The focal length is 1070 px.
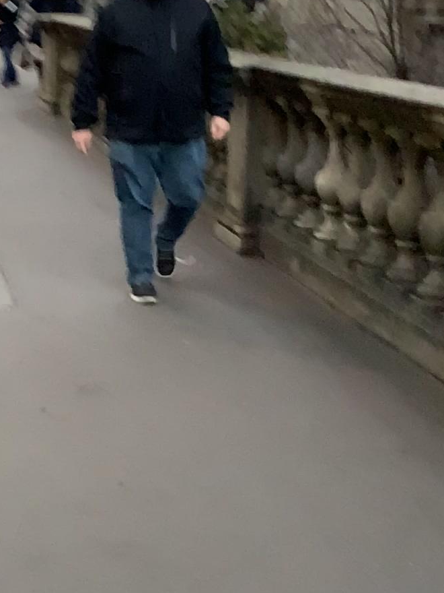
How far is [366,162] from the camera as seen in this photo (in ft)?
15.4

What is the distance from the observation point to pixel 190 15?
15.9 ft

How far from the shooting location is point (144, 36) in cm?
476

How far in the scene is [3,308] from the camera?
4.87 m

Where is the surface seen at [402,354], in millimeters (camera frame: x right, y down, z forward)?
(722, 228, 4338)

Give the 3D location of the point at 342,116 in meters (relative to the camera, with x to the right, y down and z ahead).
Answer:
(0.55, -0.82, 4.88)

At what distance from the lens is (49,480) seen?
3.22 m

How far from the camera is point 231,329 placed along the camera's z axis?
4685 millimetres

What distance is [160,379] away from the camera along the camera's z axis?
13.2ft

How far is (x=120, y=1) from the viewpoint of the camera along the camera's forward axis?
4.77 metres

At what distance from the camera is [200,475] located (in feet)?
10.7
